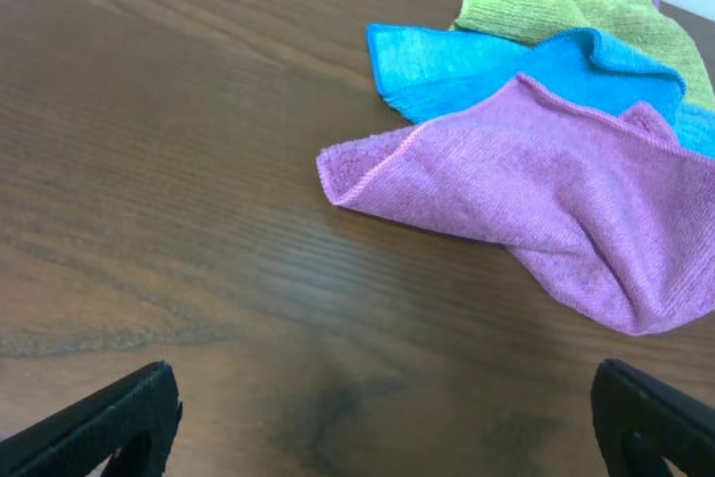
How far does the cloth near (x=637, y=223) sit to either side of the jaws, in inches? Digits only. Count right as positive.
+5.6
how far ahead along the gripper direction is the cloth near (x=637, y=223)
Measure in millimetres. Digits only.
146
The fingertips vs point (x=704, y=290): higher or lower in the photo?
lower
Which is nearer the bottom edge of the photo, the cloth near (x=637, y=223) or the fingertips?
the fingertips
